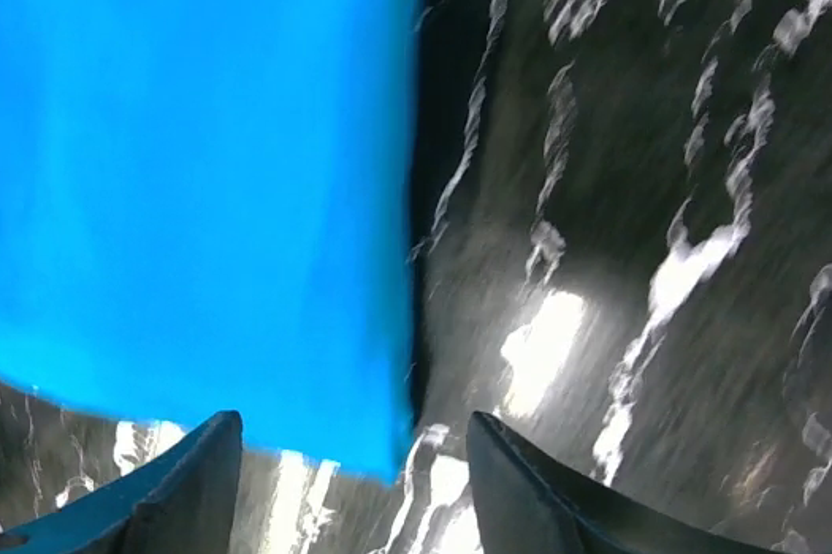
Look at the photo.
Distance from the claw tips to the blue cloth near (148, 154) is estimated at 10.3 centimeters.
